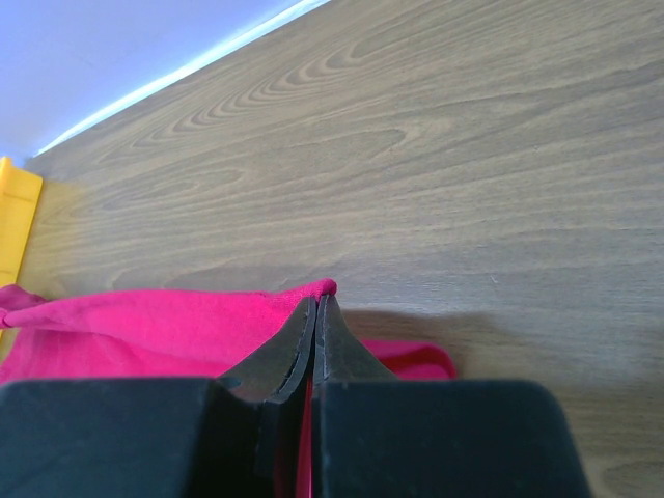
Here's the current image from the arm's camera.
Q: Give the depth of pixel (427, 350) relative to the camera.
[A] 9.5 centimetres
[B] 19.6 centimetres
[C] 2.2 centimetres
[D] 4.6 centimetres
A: [B]
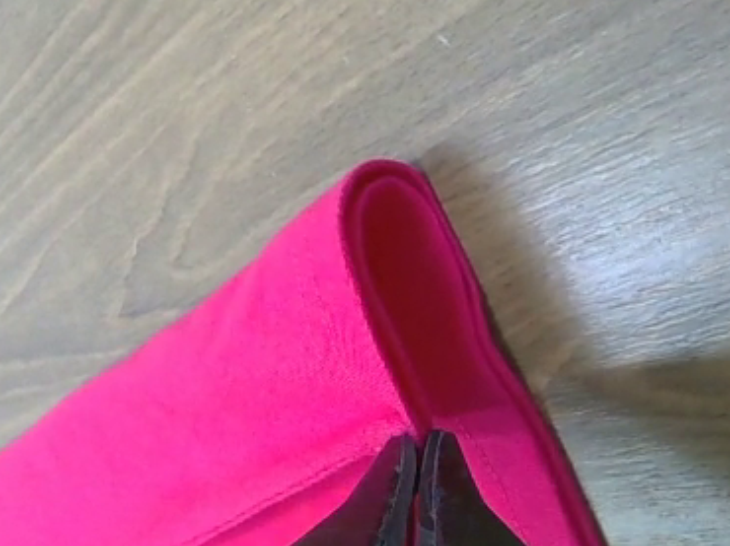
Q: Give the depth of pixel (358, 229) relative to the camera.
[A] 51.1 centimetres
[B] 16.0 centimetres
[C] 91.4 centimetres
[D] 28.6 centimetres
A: [B]
